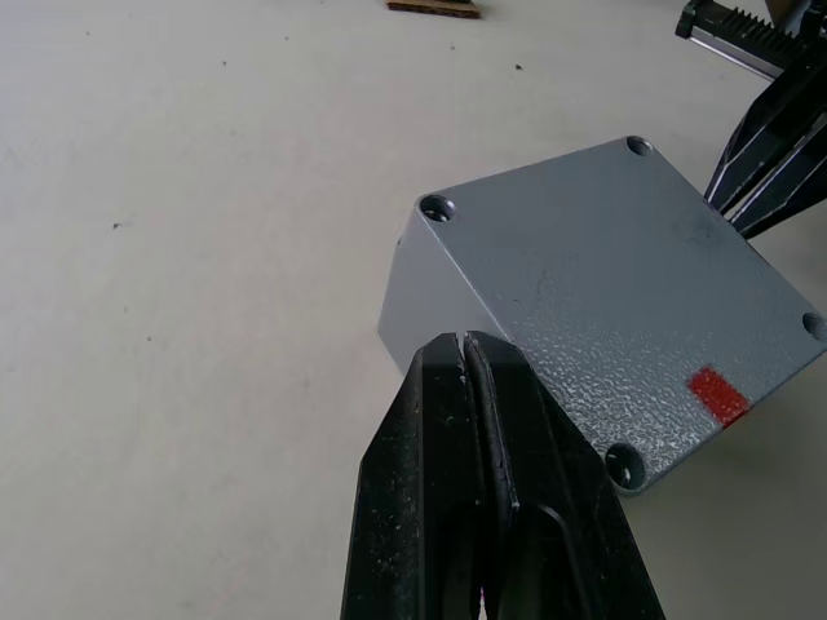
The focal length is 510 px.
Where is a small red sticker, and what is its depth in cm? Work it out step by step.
Position in the image: (719, 397)
Edges: (696, 373), (739, 416)
Span in the image = √((739 - 696)² + (416 - 373)²) = 61 px
Actual span ≈ 1.1 cm
Depth = focal length × actual span / span in the image = 510 × 1.1 / 61 = 9.2 cm
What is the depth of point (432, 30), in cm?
24.9
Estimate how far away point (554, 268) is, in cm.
10.7
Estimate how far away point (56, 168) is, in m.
0.162
